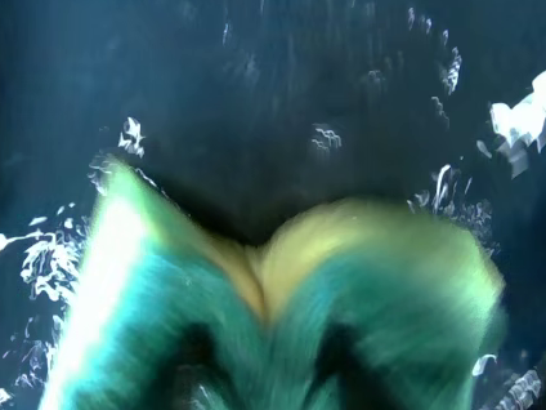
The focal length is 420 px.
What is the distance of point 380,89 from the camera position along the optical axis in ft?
0.305

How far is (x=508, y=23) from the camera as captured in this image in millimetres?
90

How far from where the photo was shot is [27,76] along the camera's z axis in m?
0.084

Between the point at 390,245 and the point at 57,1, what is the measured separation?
86mm

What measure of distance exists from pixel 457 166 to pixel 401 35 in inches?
1.39

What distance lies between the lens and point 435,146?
0.100m

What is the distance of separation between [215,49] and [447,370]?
0.090 m

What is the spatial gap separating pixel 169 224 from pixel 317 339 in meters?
0.042

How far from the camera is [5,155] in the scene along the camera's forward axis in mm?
91

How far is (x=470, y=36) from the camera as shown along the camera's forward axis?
9.1 cm

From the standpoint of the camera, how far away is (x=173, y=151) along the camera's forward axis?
0.313 feet

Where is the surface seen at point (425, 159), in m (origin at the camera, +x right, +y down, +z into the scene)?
(0.037, -0.011, 0.102)

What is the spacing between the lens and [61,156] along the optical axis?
9.3cm

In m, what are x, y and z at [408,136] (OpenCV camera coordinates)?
(0.032, -0.016, 0.098)

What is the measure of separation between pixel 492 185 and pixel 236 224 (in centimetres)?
6.6

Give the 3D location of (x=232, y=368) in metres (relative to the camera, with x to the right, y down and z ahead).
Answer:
(-0.009, 0.037, 0.095)

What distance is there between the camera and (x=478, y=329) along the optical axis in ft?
0.331

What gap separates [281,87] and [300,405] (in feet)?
0.239
